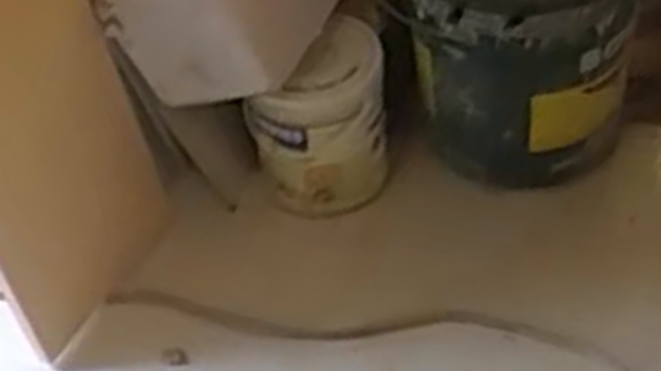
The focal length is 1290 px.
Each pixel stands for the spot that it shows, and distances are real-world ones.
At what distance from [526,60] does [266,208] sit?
0.40 metres

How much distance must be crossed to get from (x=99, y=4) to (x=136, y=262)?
1.046 ft

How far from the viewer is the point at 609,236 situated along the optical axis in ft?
5.12

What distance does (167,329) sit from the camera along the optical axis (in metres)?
1.53

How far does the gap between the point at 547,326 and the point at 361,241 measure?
10.08 inches

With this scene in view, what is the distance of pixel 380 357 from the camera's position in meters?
1.47

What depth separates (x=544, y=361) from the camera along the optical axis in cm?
145.9

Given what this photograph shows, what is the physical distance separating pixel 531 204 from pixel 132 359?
519mm

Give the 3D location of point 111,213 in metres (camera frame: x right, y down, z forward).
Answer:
(-0.259, 0.033, 1.548)

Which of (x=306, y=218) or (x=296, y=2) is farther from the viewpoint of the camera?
(x=306, y=218)

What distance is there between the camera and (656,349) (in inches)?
57.29

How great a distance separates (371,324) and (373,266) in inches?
3.16

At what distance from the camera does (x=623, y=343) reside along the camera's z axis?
1467mm

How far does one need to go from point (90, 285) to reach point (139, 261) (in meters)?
0.07

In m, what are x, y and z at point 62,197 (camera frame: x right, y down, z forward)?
(-0.305, 0.014, 1.493)

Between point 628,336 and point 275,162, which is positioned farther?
point 275,162

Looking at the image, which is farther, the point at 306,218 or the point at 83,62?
the point at 306,218

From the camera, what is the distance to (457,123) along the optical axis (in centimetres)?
159.1

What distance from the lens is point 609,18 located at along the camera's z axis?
141.8 centimetres

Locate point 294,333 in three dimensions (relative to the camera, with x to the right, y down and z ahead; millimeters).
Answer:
(-42, 172, 1513)

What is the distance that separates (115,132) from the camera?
5.040ft
